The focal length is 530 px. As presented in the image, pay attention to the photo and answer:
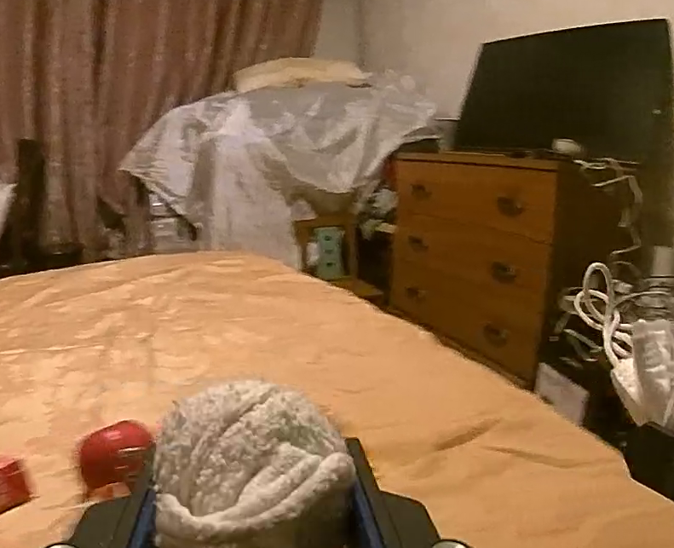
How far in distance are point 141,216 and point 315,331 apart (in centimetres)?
177.3

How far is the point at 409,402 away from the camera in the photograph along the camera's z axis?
0.605 meters

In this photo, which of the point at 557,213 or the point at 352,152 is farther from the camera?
the point at 352,152

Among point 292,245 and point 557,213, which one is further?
point 292,245

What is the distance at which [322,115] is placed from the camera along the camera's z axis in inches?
86.97

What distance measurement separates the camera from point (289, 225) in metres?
2.128

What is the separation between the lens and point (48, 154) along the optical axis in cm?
221.6

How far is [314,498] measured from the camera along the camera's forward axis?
83 millimetres

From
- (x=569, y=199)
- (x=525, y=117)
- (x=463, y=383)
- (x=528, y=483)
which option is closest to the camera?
(x=528, y=483)

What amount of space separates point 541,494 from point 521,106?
5.124 ft

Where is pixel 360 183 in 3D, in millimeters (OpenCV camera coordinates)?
(100, -374, 2150)

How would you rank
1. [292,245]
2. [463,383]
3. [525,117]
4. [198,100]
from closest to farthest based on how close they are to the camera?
[463,383], [525,117], [292,245], [198,100]

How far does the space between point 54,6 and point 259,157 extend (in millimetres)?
1391

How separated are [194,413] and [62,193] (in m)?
2.581

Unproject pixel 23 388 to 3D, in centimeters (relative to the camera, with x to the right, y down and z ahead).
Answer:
(-42.6, 15.0, 60.9)

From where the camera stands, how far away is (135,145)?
2346 millimetres

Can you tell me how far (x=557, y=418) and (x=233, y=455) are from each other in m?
0.558

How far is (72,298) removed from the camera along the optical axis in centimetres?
105.3

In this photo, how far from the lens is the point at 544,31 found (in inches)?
66.61

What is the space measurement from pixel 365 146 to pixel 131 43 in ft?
4.341

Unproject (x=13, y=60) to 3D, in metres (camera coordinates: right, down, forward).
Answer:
(-1.551, -1.124, 2.089)

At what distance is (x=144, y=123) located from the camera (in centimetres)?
245.9
